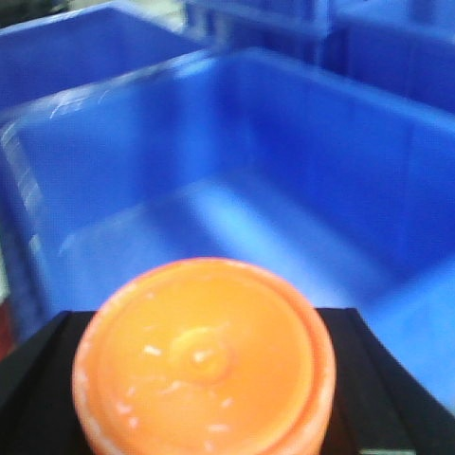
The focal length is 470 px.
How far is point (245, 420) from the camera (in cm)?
7.3
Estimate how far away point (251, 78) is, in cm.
58.8
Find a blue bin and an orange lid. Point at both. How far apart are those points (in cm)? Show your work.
Blue bin: pixel (442, 54), depth ≈ 52.3 cm
Orange lid: pixel (206, 357), depth ≈ 8.4 cm
Gap across the image ≈ 33.4 cm
Depth gap = 52.3 - 8.4 = 43.9 cm
Distance = sqrt(gap across the image^2 + depth gap^2) = sqrt(33.4^2 + 43.9^2) = 55.2 cm
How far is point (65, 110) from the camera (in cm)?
51.1
